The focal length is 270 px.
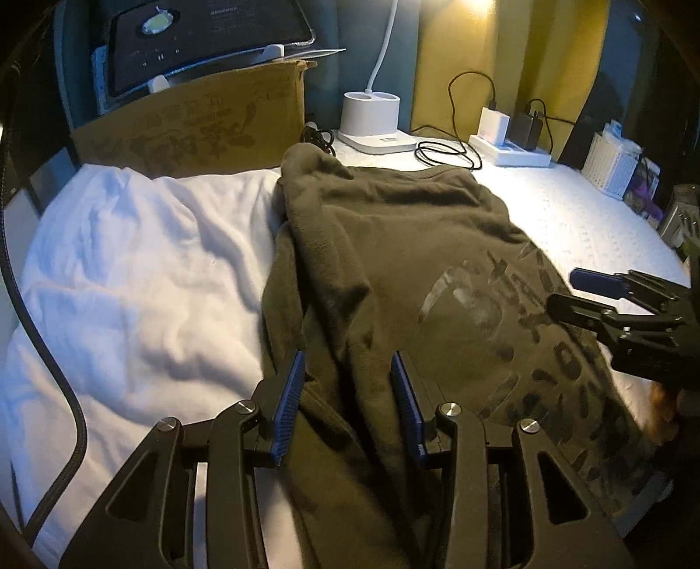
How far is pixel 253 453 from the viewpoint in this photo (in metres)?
0.06

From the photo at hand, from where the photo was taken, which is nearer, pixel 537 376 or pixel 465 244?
pixel 537 376

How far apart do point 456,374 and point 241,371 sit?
0.10 meters

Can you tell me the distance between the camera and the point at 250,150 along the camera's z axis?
26.0 cm

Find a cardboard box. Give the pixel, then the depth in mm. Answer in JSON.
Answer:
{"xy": [197, 127], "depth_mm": 209}

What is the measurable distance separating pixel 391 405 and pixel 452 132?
0.47m

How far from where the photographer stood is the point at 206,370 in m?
0.11

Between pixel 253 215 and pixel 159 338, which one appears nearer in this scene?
pixel 159 338

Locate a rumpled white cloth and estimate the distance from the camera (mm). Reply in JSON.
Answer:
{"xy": [131, 272], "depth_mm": 126}

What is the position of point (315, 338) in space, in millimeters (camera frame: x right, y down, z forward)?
(-15, 22, 122)

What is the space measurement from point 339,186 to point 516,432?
0.19 metres

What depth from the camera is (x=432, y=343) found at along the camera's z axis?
0.12m

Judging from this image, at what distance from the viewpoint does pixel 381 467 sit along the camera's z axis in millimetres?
91

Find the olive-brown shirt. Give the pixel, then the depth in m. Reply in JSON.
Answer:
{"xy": [394, 272], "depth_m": 0.155}

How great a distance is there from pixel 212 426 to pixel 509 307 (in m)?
0.15

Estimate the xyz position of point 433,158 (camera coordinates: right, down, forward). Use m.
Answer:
(0.122, -0.187, 0.338)

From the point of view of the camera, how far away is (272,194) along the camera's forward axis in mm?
187

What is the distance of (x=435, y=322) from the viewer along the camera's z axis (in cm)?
13.1

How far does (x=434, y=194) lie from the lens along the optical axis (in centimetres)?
21.7

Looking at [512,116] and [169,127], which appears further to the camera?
[512,116]
